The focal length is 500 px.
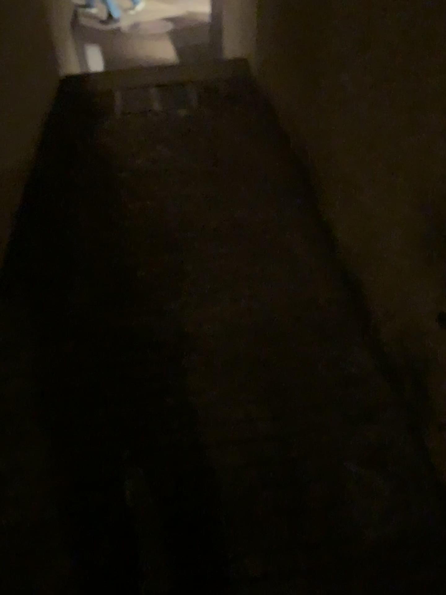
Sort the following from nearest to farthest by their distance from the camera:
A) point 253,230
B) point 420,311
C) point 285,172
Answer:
point 420,311 → point 253,230 → point 285,172

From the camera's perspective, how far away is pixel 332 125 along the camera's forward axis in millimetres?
1771

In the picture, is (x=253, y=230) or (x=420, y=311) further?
(x=253, y=230)

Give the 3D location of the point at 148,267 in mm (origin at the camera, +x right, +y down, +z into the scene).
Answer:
(-284, -93, 1938)

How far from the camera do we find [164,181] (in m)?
2.39

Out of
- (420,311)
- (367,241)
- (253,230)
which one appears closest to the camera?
(420,311)

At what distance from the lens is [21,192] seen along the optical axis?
229 cm

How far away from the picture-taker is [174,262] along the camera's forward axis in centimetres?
195

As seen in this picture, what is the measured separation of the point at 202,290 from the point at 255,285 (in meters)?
0.20

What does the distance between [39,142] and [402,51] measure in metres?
2.08

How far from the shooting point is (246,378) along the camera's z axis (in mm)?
1531

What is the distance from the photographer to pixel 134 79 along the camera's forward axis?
3.40 metres

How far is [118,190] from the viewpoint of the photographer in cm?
233

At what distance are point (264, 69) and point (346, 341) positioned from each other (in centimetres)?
182

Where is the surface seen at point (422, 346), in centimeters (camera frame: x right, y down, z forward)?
(51, 14, 128)

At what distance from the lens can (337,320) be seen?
170 cm

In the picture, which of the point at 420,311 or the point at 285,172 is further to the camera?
the point at 285,172

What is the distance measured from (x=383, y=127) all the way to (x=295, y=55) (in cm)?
100

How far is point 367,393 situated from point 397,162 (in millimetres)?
657

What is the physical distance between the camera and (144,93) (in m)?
3.22

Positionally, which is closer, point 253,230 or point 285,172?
point 253,230

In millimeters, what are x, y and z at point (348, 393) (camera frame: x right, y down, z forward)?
(373, 300, 1479)

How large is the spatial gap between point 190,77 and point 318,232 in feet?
6.26
